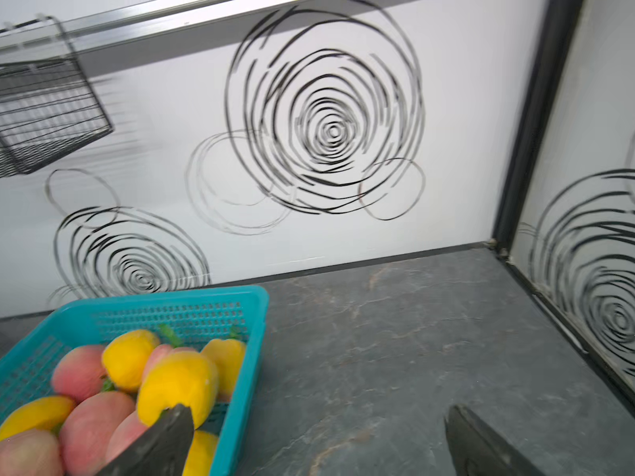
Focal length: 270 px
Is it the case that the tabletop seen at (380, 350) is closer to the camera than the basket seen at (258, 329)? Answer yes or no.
No
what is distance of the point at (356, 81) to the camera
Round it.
41 centimeters.
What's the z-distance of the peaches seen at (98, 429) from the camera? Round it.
Looks like 31 centimeters.
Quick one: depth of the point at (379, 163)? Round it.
I'd say 48 centimeters.
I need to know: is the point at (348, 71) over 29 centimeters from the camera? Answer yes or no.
Yes
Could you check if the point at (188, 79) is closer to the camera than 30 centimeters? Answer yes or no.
No
